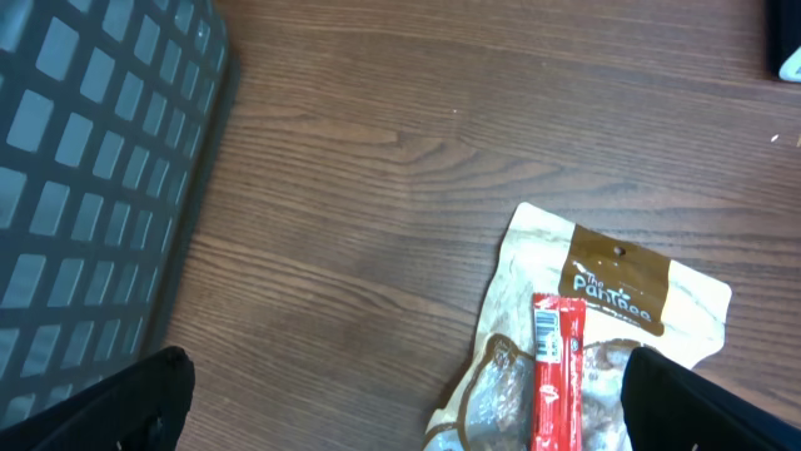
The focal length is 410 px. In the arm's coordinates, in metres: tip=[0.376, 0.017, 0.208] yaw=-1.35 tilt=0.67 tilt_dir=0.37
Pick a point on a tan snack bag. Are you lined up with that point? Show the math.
Tan snack bag: pixel (657, 305)
Spot straight below the gripper: (435, 331)
Error right in the image ≈ 0.150 m
Error up in the image ≈ 0.020 m
Image right, in the arm's axes = (cos(yaw), sin(yaw)) = (cos(-1.35), sin(-1.35)) = (0.219, -0.976)
Image up, in the arm's axes = (-sin(yaw), cos(yaw)) = (0.976, 0.219)
Move = error right * image right + error up * image up = 0.150 * (0.219, -0.976) + 0.020 * (0.976, 0.219) = (0.052, -0.142) m
New position = tip + move = (0.376, 0.017) + (0.052, -0.142) = (0.428, -0.125) m
Distance to move = sqrt(0.052^2 + (-0.142)^2) = 0.151 m
Lined up (within 0.02 m)? 0.151 >= 0.02, so no
